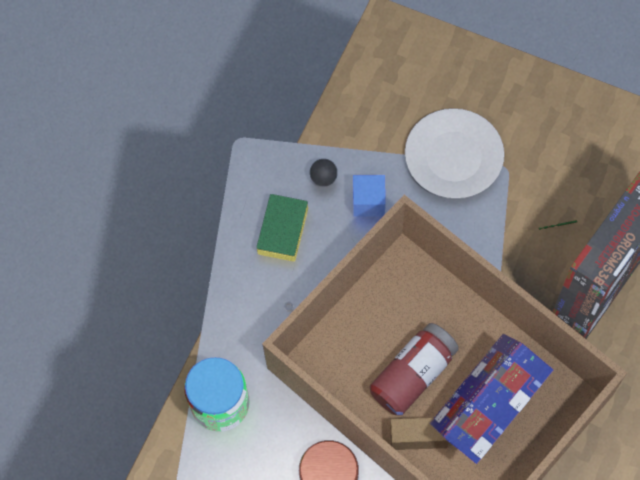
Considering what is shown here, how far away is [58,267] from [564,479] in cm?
141.6

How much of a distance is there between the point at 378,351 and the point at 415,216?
0.20 meters

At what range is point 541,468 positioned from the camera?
1.90 m

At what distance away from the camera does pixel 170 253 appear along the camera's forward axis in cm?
307.2

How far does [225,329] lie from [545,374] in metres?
0.48

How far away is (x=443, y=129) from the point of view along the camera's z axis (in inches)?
87.07

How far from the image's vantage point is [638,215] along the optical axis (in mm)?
1843

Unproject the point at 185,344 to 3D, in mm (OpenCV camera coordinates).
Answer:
(-282, 219, 2995)

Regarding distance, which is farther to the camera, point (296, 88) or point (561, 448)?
point (296, 88)

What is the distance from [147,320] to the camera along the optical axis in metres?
3.02

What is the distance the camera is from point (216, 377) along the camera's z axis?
1976mm

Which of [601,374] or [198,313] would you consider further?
[198,313]

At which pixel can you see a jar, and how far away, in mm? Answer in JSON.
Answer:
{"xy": [414, 369], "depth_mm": 2009}

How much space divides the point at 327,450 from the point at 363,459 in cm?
6.2

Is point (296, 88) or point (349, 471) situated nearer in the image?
point (349, 471)

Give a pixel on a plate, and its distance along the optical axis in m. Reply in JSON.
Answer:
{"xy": [454, 153], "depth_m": 2.199}

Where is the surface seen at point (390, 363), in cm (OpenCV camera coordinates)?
(10.0, 17.6, 203.2)

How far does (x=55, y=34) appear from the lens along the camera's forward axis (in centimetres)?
327.8

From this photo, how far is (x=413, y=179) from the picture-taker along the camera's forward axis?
218.9 centimetres
